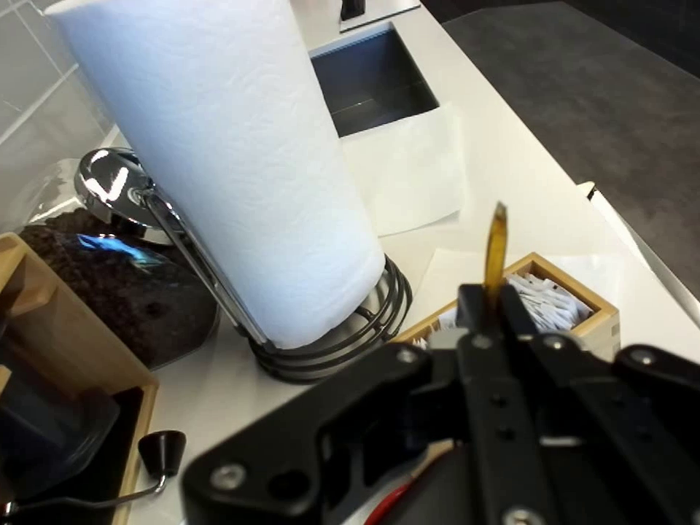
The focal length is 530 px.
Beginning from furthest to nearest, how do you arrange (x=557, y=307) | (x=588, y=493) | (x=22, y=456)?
(x=22, y=456), (x=557, y=307), (x=588, y=493)

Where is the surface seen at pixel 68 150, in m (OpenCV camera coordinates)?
(-0.460, -0.184, 0.915)

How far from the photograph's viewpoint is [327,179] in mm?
417

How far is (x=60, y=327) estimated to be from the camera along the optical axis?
0.502m

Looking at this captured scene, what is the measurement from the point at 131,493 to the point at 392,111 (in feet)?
2.233

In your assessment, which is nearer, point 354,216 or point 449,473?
point 449,473

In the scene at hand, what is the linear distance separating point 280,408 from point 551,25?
13.633 ft

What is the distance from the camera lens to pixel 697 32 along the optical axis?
2514mm

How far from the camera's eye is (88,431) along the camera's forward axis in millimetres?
499

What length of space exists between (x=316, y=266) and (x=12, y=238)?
241 millimetres

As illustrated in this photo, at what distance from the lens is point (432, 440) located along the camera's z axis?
12.4 cm

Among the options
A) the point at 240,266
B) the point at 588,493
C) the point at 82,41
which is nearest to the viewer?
the point at 588,493

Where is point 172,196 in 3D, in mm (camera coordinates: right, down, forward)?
(-124, -46, 386)

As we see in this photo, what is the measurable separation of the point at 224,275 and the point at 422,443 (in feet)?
1.080

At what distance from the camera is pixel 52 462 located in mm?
480

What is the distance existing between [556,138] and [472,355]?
2.680 m

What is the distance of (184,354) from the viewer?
0.597m

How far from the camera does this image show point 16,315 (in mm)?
443

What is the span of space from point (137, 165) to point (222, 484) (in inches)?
19.34

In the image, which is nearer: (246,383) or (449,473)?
(449,473)

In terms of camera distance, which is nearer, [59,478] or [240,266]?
[240,266]

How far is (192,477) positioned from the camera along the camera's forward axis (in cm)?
8.5

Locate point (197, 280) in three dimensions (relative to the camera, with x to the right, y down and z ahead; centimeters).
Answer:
(-15.6, 1.8, 56.3)
